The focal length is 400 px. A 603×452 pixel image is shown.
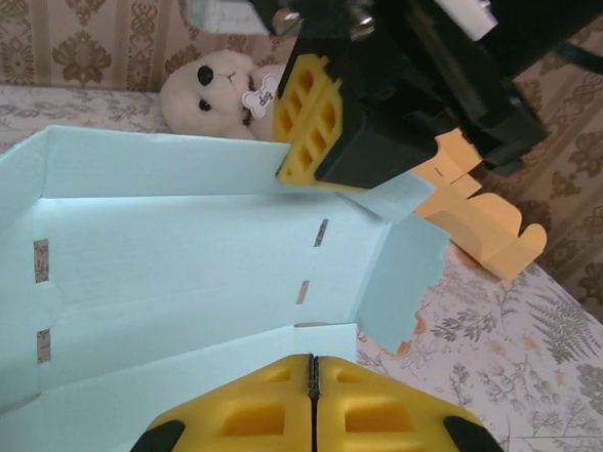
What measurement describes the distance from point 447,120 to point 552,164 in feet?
1.896

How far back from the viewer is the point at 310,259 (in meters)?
0.240

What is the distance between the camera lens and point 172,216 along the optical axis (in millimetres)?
176

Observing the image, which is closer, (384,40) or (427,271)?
(384,40)

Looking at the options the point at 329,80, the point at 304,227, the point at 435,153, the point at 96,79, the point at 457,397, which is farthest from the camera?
the point at 96,79

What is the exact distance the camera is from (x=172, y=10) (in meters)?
0.534

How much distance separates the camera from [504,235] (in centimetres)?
60.2

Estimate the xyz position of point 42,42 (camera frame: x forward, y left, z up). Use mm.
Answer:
(483, 313, 222)

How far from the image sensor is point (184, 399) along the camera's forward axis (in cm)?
22.3

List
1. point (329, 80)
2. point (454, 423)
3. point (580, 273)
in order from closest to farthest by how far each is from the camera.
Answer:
point (454, 423), point (329, 80), point (580, 273)

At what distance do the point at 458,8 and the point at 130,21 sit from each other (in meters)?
0.528

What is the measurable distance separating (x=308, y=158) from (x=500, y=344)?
38.4 cm

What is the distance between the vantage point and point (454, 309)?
18.04 inches

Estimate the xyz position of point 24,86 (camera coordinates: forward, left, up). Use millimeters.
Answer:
(472, 328, 165)

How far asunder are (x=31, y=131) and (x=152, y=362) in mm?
338

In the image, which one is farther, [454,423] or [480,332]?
[480,332]

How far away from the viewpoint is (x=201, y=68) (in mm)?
441

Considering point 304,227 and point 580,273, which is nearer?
point 304,227

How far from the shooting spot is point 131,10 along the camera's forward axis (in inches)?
20.02

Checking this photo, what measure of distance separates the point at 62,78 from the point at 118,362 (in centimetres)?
46.5

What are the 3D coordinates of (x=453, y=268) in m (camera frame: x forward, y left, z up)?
(0.515, -0.198, -0.055)

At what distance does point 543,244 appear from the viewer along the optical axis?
600 millimetres

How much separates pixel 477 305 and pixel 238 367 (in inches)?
13.47
